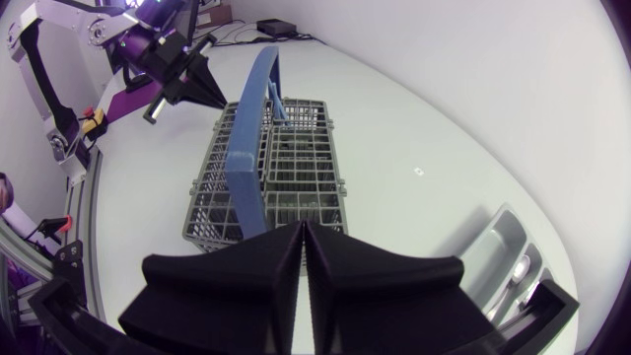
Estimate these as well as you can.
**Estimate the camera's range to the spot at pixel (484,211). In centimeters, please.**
33.0 centimeters

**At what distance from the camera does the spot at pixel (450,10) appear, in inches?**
15.1 inches

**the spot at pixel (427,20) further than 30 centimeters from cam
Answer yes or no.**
yes

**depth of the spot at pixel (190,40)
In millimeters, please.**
731 millimeters

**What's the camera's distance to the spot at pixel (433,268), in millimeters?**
39 millimeters

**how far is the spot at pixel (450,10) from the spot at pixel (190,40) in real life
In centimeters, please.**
92.5 centimeters

